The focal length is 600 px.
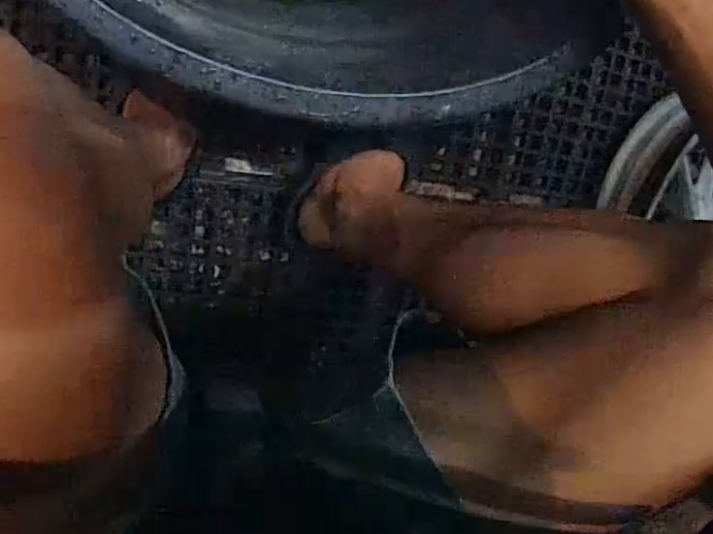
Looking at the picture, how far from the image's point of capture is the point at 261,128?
65.5 cm

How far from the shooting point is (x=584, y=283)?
328 millimetres

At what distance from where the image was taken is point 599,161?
0.747 metres

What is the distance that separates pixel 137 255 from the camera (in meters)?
0.648

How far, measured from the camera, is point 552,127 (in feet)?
2.330

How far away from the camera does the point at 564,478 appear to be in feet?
0.889

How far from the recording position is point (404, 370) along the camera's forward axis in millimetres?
373
